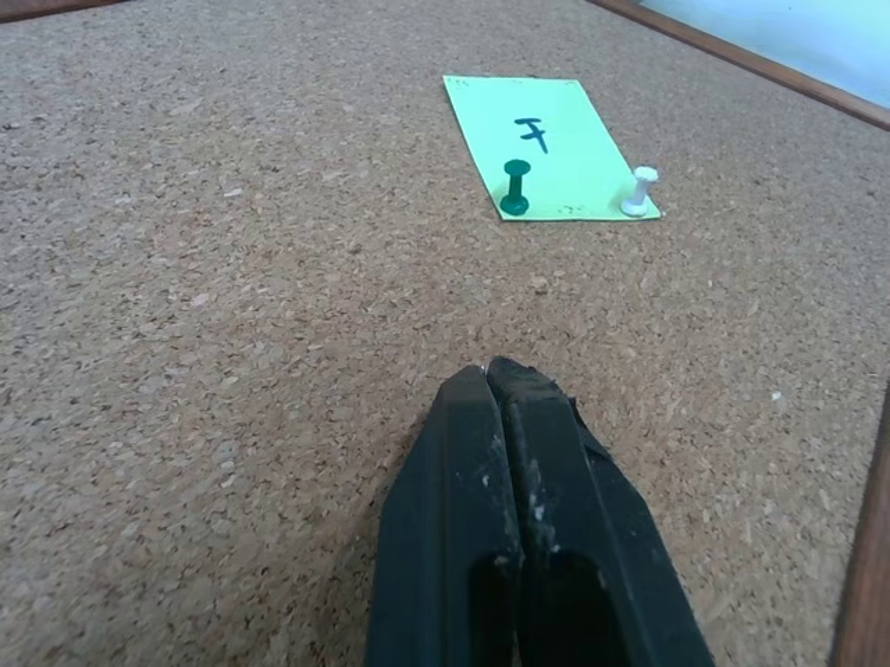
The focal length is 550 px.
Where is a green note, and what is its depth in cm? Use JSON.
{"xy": [538, 121], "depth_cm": 17.9}
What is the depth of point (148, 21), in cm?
18.1
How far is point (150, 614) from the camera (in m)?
0.075
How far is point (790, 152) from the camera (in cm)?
20.0
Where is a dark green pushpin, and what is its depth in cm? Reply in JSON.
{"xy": [515, 204], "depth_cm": 14.5}
